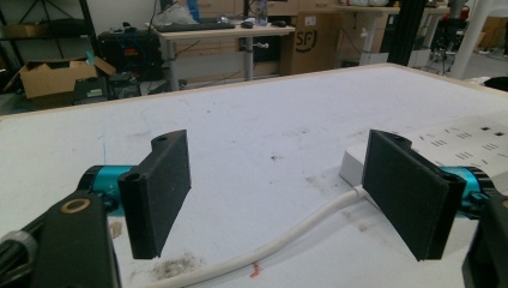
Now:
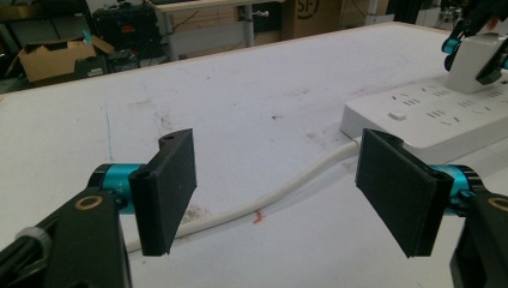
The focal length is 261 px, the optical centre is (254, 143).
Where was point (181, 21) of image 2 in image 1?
[184, 48]
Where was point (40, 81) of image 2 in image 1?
[37, 97]
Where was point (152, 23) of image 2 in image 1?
[155, 47]
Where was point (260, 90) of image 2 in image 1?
[260, 128]
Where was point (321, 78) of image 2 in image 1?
[320, 118]
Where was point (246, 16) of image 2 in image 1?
[246, 47]
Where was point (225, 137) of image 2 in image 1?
[224, 177]
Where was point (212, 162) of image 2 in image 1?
[209, 204]
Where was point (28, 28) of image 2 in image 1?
[32, 46]
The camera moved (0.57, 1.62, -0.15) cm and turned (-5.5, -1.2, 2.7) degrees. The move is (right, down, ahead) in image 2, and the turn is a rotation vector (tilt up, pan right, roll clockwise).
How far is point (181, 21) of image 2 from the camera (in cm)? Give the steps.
Same point in image 1: (184, 48)
Lens distortion: small
Corrected for the turn = (184, 48) rotated by (5.5, 1.2, -2.7) degrees = (182, 23)
Shift in y = 23 − 21 = 2 px, too small to triangulate
Estimated depth ≈ 218.7 cm
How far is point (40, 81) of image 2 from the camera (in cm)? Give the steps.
Same point in image 1: (37, 97)
Lens distortion: small
Corrected for the turn = (37, 97) rotated by (5.5, 1.2, -2.7) degrees = (39, 82)
Shift in x = 39 − 40 = -1 px, too small to triangulate
Estimated depth ≈ 196.3 cm
